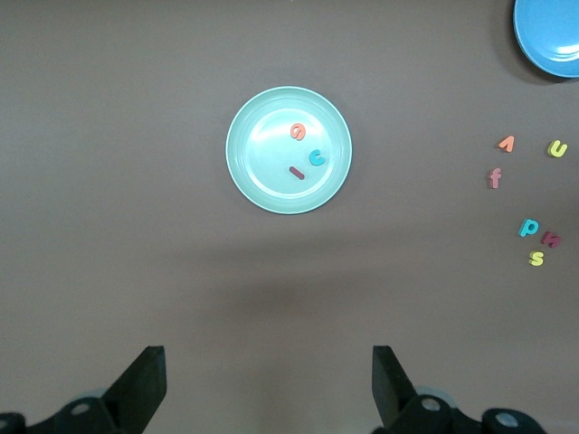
lateral/vertical alignment correction for the green plate near [288, 172]
Measure in centimeters. Roughly is fine.
0 right / 11 up
